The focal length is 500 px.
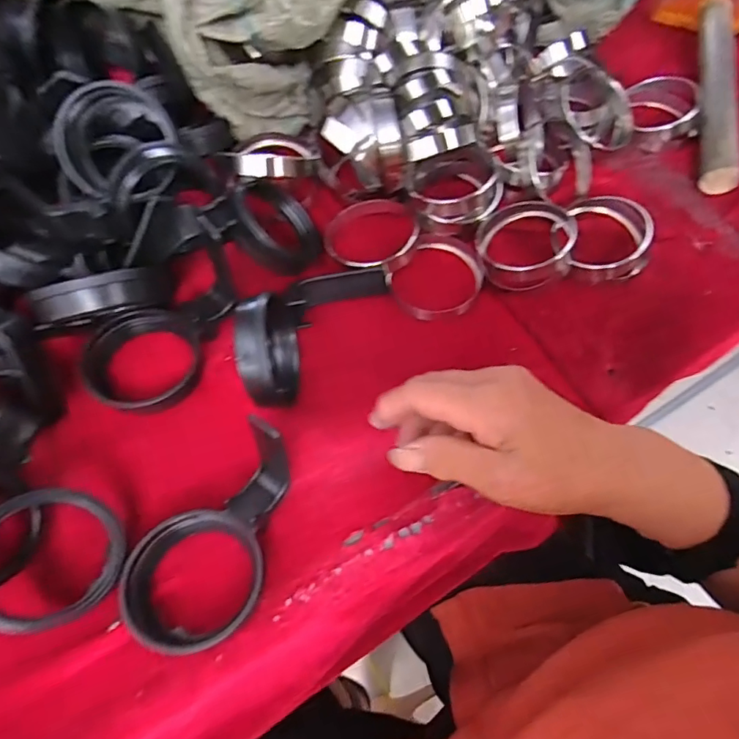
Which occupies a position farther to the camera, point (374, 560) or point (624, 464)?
point (374, 560)

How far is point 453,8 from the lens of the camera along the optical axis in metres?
0.409

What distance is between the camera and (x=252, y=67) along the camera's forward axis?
0.388 meters

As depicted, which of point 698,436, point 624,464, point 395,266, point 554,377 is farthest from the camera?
point 698,436

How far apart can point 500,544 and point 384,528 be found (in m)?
0.137

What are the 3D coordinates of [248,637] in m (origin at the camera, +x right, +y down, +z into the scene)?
(-0.064, 0.147, 0.275)

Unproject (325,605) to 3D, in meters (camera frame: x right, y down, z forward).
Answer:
(-0.023, 0.134, 0.280)

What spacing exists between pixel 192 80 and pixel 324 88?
0.096m

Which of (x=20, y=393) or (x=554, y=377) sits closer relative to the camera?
(x=20, y=393)

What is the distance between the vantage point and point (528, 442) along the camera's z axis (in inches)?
8.88

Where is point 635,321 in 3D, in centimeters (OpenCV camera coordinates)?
(20.2, -3.5, 35.7)

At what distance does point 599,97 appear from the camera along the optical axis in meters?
0.440

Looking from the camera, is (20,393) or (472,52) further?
(472,52)

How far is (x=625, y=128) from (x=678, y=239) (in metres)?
0.117

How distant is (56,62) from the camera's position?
44.3 centimetres

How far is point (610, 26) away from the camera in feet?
1.547

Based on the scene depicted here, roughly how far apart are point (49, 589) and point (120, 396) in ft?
0.383

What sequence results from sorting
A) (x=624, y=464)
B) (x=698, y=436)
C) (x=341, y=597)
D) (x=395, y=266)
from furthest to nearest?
(x=698, y=436)
(x=395, y=266)
(x=341, y=597)
(x=624, y=464)

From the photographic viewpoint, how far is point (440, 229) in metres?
0.391

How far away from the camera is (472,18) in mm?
414

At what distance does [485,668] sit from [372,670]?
2.133 ft

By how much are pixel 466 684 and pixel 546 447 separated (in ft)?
0.684

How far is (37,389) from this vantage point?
1.043 feet
